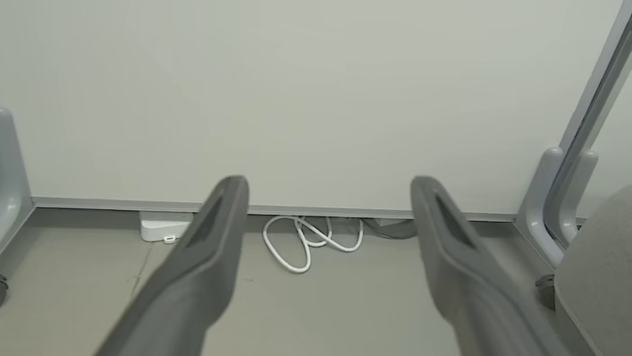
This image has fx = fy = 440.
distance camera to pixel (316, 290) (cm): 75.6
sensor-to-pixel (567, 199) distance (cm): 85.8
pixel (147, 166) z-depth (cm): 74.4
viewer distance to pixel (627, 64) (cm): 71.1
